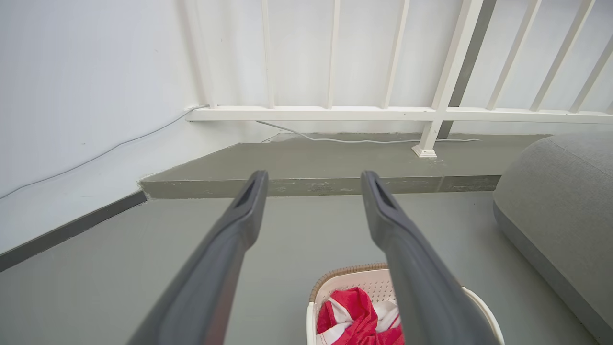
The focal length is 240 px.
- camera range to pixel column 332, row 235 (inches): 26.4
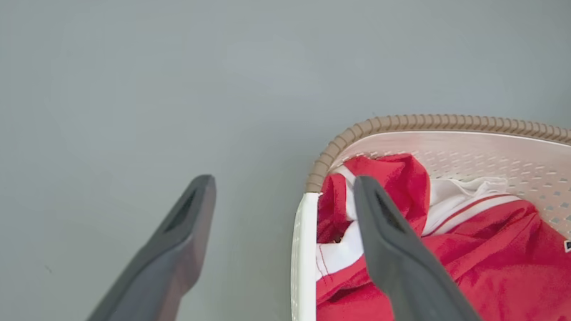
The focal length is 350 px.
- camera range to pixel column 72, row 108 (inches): 13.3
